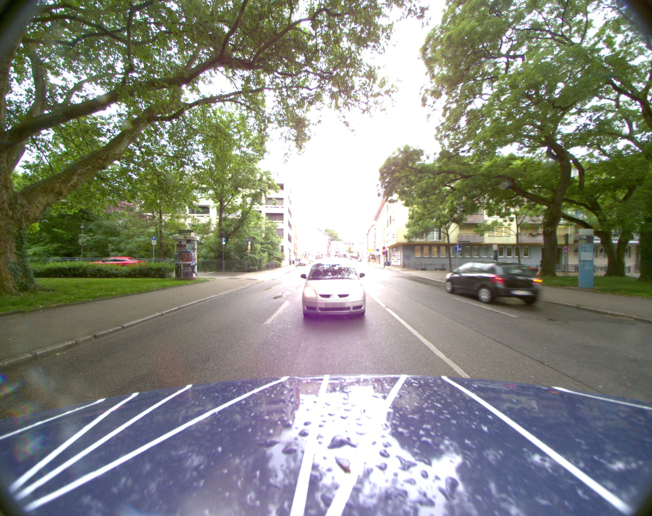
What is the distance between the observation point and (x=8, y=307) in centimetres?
615

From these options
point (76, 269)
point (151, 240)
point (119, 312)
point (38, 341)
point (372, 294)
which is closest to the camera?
point (38, 341)

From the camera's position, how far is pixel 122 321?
6121 mm

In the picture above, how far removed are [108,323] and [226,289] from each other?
6342 millimetres

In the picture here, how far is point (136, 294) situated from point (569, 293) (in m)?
18.8

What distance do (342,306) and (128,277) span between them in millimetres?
18191

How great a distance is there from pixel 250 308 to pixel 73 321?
173 inches

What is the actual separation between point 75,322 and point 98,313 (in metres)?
1.01

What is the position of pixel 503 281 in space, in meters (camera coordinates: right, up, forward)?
(5.51, -0.65, 7.15)

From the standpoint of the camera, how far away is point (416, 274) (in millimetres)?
23504

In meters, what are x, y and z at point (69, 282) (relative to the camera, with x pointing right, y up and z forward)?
(-14.54, -1.25, 12.89)

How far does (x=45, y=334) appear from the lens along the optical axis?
499cm

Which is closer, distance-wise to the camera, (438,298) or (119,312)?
(119,312)

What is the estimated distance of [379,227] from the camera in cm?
6761

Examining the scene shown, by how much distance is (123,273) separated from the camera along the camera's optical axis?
644 inches

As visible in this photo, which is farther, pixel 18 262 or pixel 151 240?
pixel 151 240

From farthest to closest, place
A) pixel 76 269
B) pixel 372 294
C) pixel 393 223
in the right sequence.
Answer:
pixel 393 223 → pixel 76 269 → pixel 372 294

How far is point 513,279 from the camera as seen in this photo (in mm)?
7032

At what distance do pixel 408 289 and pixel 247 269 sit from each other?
1736 cm

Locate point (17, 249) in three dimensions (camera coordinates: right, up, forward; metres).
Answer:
(-9.72, 0.36, 7.18)

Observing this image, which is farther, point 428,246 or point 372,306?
point 428,246

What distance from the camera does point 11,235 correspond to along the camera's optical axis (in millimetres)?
6956

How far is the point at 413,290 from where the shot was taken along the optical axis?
12097 millimetres
